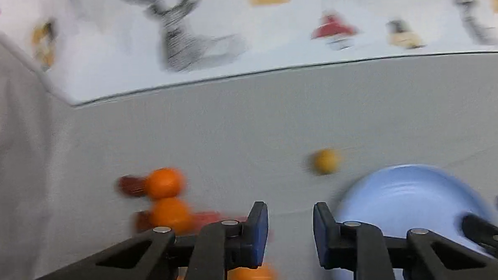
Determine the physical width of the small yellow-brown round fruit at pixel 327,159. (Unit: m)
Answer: 0.032 m
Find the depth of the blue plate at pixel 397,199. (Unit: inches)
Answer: 13.1 in
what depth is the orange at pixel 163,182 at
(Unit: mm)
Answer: 280 mm
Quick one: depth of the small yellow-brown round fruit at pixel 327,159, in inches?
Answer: 13.6 in
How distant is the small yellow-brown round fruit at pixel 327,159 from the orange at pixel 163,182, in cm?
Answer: 17.8 cm
